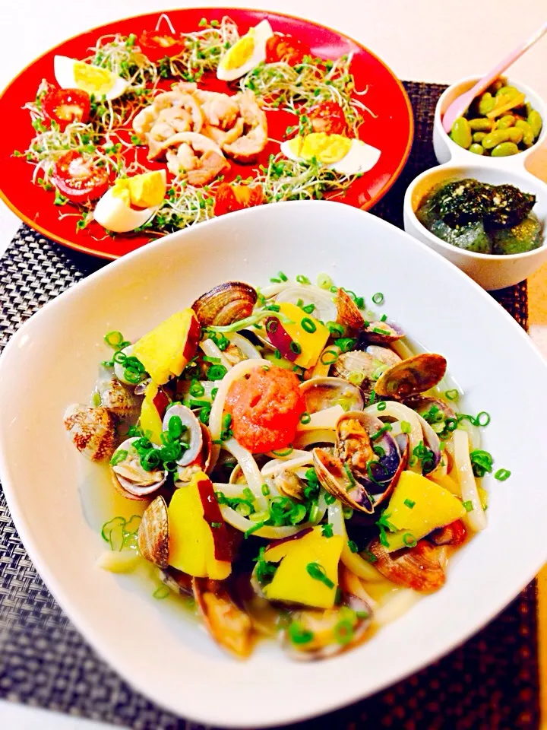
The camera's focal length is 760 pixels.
<question>Which is the more faraway one, the egg white near (349, 160) or the clam shell near (327, 630)?</question>
<answer>The egg white</answer>
<question>What depth does the camera see the cherry tomato slice near (79, 178) at?</question>
<answer>15.3 in</answer>
<question>Find the true width of the cherry tomato slice near (79, 178).</question>
<answer>0.9 in</answer>
<question>How long is the clam shell near (327, 630) from one end to the other?</question>
<answer>1.2 in</answer>
<question>What is the real-world size of the egg white near (349, 160) at its longest?</question>
<answer>2.0 in</answer>
